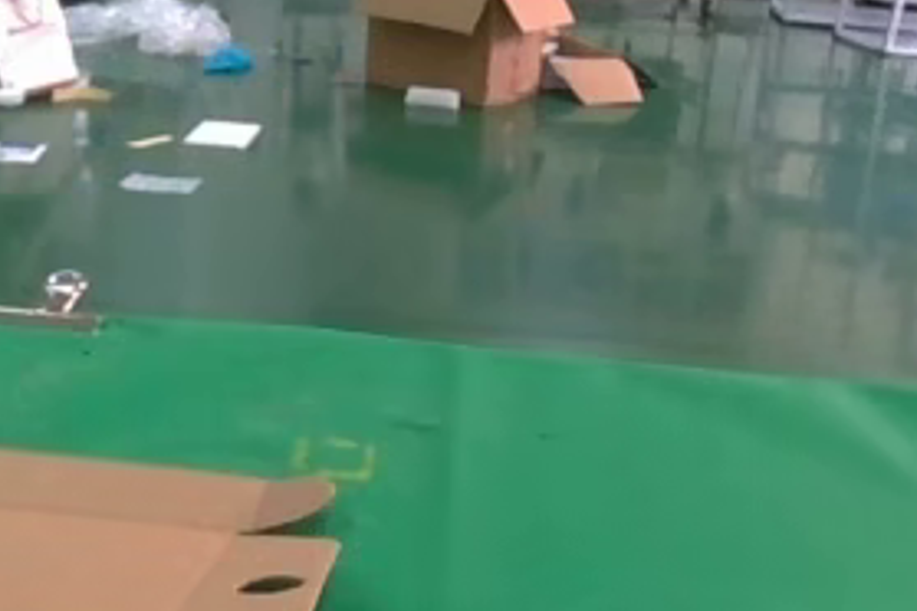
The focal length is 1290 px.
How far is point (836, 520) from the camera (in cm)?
59.1
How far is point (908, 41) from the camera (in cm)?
495.3
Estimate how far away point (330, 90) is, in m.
4.16
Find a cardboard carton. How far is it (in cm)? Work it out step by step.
Location: (458, 37)
Endpoints: (370, 30), (543, 45)
Span in the image = √((543 - 370)² + (45 - 30)²) = 174 px
Physical span ≈ 56.1 cm
Distance = focal length × physical span / span in the image = 1290 × 56.1 / 174 = 415.9 cm
